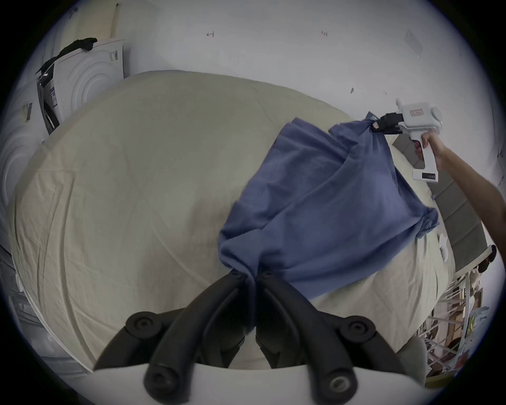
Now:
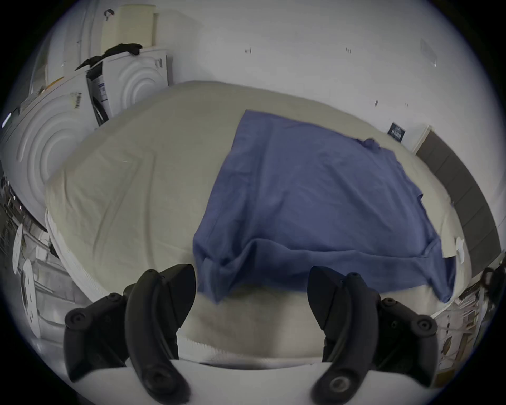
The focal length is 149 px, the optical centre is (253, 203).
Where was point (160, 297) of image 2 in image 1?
on the gripper
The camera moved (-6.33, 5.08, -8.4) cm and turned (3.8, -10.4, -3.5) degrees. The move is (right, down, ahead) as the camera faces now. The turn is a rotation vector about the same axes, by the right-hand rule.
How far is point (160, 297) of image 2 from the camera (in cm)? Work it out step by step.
Match in image 1: it moves with the camera, so can't triangulate
Depth: about 5.5 cm
